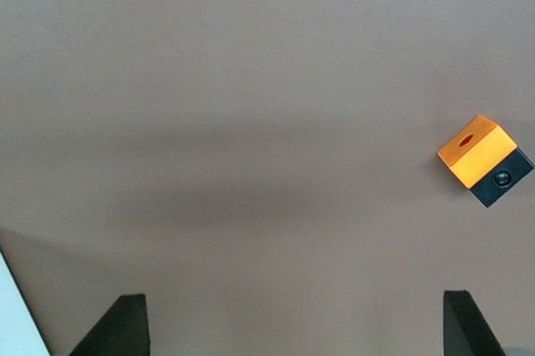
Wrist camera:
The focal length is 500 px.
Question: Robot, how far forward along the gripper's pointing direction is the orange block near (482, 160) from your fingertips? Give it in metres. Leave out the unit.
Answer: 0.384

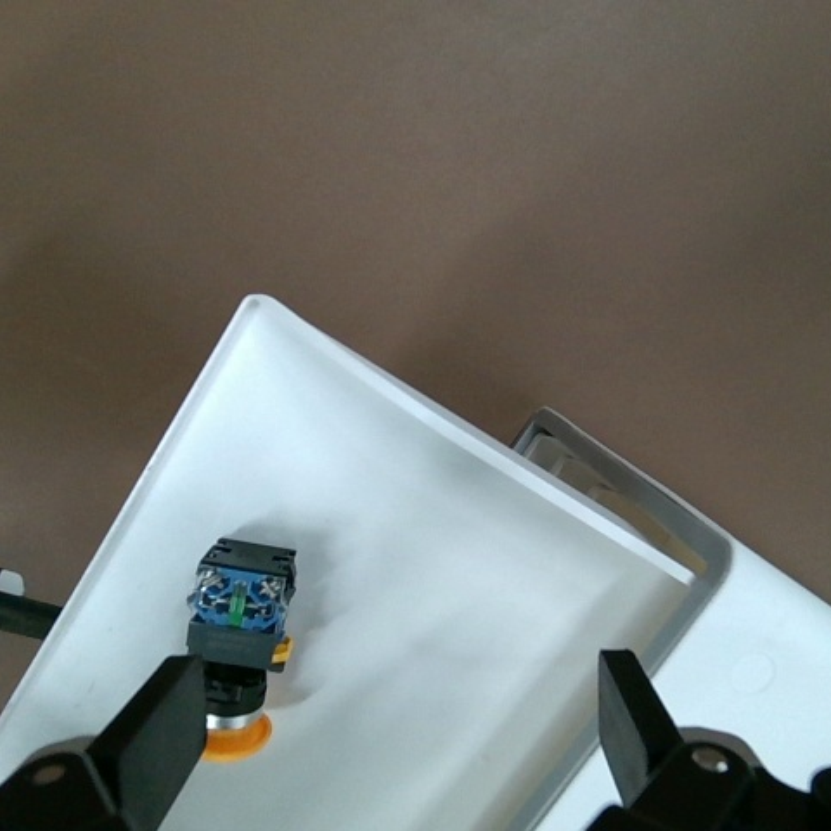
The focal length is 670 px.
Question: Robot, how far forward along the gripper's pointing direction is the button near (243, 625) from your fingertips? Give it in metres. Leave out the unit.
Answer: 0.085

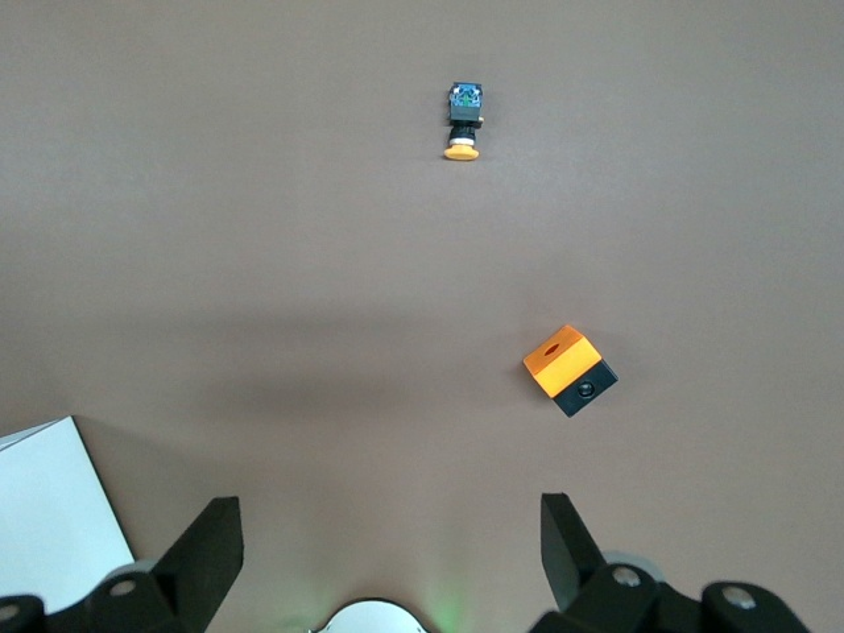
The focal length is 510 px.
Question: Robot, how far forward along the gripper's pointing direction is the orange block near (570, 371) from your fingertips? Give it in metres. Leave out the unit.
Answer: 0.394

